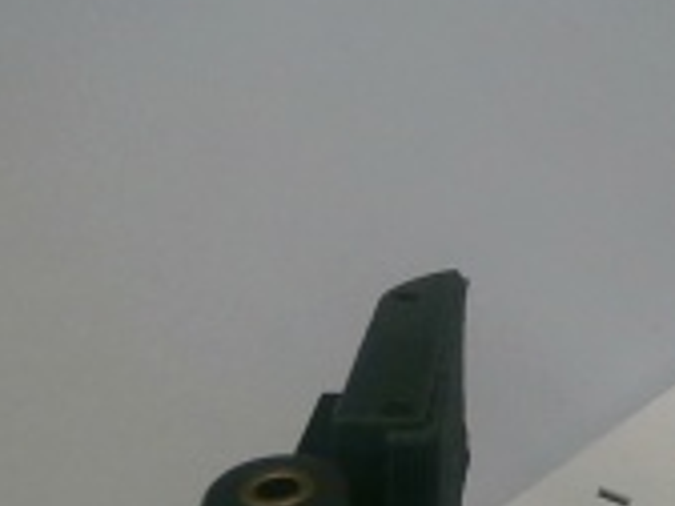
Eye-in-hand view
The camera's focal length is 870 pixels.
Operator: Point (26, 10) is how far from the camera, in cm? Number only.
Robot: 40
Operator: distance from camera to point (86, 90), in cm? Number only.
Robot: 36
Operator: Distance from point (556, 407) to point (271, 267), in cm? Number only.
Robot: 10
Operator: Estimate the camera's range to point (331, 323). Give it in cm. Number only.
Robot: 27
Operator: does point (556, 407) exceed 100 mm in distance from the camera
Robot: yes
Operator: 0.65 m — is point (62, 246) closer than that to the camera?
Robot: yes
